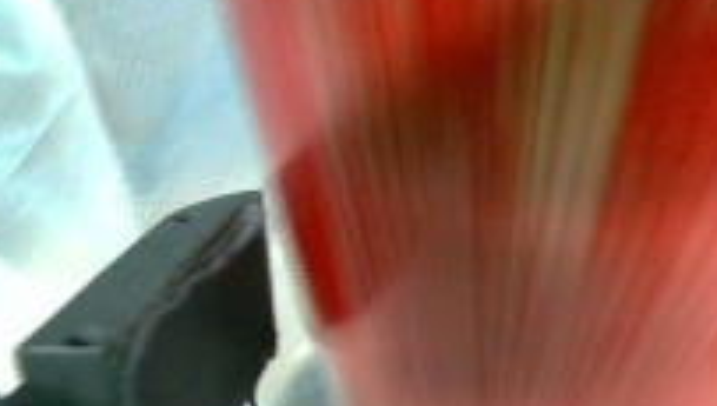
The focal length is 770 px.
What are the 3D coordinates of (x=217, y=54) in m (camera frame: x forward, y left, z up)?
(0.206, 0.035, 0.038)

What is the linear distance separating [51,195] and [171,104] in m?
0.050

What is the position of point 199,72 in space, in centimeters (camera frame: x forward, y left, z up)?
(20.4, 3.9, 3.3)

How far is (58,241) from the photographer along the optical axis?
162 mm

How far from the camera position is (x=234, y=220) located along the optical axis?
9.5 cm

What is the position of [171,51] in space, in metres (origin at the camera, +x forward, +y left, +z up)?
(0.191, 0.043, 0.036)

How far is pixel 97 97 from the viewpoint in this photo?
174 millimetres

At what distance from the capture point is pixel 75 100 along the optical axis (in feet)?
0.540

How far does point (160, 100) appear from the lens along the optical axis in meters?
0.199

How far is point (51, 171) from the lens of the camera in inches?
6.31

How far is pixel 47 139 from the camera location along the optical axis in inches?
6.26

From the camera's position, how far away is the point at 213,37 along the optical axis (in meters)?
0.200

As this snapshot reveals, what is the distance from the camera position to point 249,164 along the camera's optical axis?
239mm
